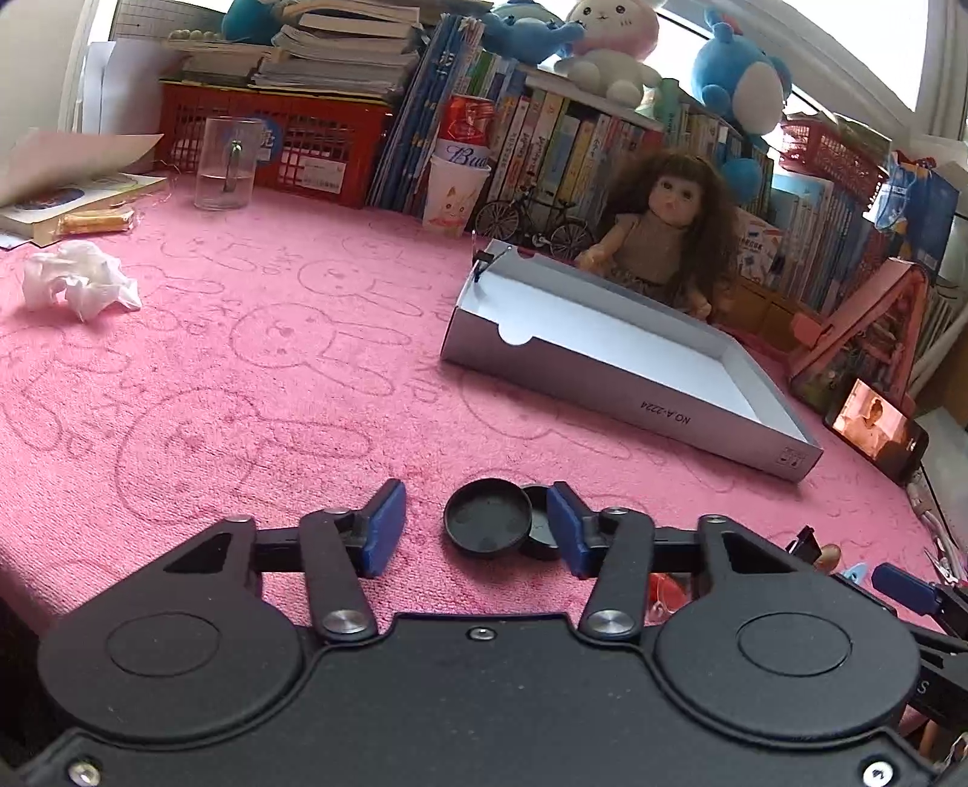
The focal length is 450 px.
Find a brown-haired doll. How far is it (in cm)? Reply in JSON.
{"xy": [670, 244], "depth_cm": 52.3}
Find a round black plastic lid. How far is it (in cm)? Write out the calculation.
Position in the image: (489, 514)
Edges: (444, 518), (531, 518)
Apparent size = 531 − 444 = 87 px
Physical size ≈ 3.2 cm
Distance from the camera = focal length × physical size ÷ apparent size = 450 × 3.2 ÷ 87 = 16.6 cm
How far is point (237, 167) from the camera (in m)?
0.404
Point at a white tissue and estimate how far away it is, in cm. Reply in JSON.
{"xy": [98, 277], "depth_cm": 19.2}
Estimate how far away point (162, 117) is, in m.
0.485
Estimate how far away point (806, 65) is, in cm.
53.9
